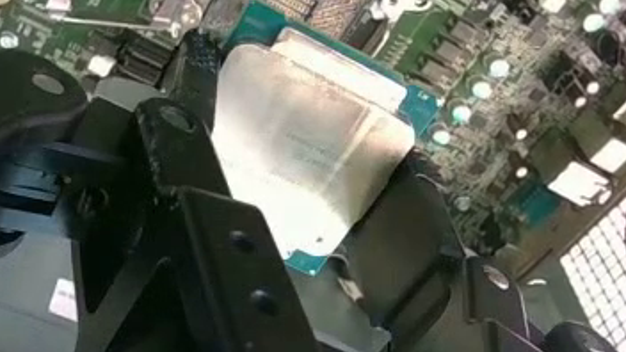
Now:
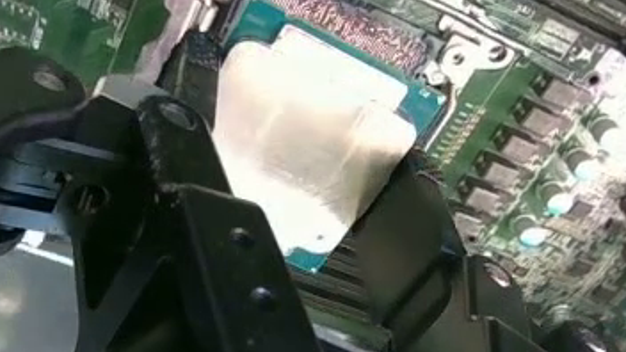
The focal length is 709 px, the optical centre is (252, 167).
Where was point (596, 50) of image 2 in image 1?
[490, 3]
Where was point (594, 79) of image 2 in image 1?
[489, 24]
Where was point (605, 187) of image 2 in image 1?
[497, 106]
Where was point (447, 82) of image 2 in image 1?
[385, 17]
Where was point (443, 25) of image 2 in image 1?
out of view
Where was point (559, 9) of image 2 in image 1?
out of view
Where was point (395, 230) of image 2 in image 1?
on the gripper
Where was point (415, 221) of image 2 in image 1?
on the gripper
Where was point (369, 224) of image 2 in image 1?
on the gripper
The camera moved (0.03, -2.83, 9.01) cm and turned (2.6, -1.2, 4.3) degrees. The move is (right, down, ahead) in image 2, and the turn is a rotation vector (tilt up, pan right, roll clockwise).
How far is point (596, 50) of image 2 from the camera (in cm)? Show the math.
Same point in image 1: (490, 3)
Lens distortion: small
With the camera's turn undone = (490, 3) rotated by (-2.6, 1.2, -4.3) degrees = (492, 18)
Parallax in x = 492 - 596 = -104 px
Pixels from centre = 492 - 252 = 240 px
Depth = (focal length × move right - pixels from centre × move ahead) / parallax = (709 × 0.03 - 240 × 9.01) / (-104) = (21.27 - 2162.4) / (-104) = -2141.13 / (-104) = 20.6 cm
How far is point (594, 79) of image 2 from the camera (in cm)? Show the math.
Same point in image 1: (489, 24)
Lens distortion: small
With the camera's turn undone = (489, 24) rotated by (-2.6, 1.2, -4.3) degrees = (493, 38)
Parallax in x = 493 - 594 = -101 px
Pixels from centre = 493 - 252 = 241 px
Depth = (focal length × move right - pixels from centre × move ahead) / parallax = (709 × 0.03 - 241 × 9.01) / (-101) = (21.27 - 2171.41) / (-101) = -2150.14 / (-101) = 21.3 cm
